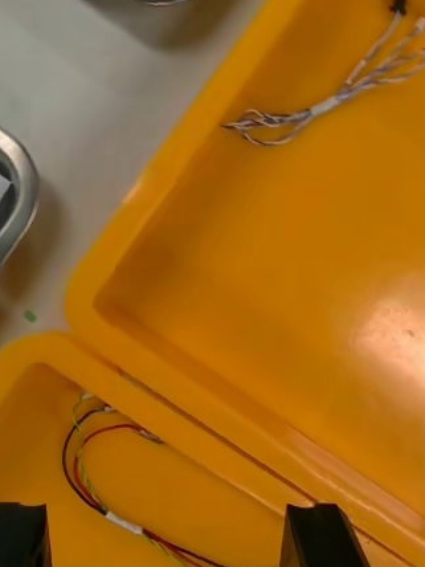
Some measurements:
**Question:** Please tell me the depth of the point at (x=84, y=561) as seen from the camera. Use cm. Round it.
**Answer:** Maybe 32 centimetres.

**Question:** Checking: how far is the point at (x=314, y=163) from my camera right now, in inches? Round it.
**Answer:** Somewhere near 13 inches.

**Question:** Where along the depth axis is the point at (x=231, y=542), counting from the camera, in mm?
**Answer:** Depth: 334 millimetres.

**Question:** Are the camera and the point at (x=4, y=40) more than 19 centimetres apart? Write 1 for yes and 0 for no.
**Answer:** 1

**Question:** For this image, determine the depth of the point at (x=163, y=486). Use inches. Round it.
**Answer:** The point at (x=163, y=486) sits about 13 inches away.

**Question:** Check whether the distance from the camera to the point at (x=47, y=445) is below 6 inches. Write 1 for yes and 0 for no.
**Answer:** 0

